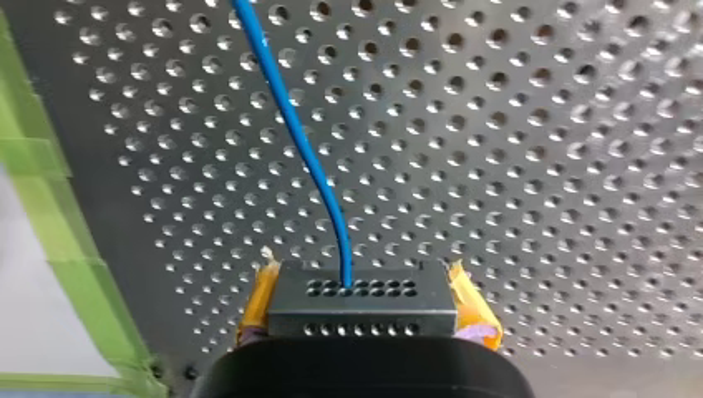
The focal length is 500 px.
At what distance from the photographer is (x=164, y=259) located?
1.096 feet

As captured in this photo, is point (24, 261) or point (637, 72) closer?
point (637, 72)

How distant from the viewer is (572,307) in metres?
0.319

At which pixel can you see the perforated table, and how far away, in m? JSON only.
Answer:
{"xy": [538, 166], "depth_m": 0.265}

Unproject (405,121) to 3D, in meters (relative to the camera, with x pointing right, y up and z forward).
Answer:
(0.027, 0.047, 0.260)

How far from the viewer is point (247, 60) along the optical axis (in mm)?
253

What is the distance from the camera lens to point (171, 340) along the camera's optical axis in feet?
1.252

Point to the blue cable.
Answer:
[302, 141]

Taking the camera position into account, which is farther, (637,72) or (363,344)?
(637,72)

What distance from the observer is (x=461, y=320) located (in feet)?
0.373

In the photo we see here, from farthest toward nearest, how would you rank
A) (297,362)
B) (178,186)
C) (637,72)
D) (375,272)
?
(178,186) → (637,72) → (375,272) → (297,362)

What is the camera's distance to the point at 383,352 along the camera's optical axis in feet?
0.266

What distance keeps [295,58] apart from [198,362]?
259 mm

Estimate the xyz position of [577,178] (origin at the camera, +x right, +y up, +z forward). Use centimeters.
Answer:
(11.9, 1.8, 26.7)

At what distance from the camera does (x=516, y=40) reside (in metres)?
0.231

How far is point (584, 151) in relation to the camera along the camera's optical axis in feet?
0.851

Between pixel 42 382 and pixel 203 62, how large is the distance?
1.194 feet

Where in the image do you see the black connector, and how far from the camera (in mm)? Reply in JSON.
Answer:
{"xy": [365, 297], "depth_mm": 113}

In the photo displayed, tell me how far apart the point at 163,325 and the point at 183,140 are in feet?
0.530

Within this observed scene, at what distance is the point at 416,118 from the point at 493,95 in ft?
0.128
